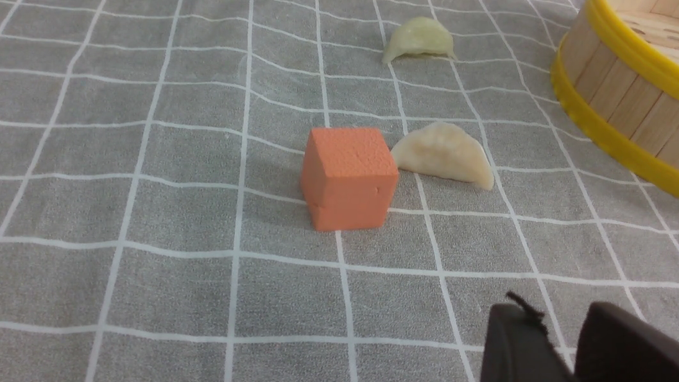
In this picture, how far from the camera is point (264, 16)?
Roughly 40.7 cm.

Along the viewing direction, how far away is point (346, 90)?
Roughly 36.3 cm.

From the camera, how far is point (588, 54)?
Roughly 38.7 cm.

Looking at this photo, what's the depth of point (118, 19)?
Roughly 36.6 cm.

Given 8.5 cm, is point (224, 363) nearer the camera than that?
No.

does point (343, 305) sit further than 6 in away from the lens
Yes.

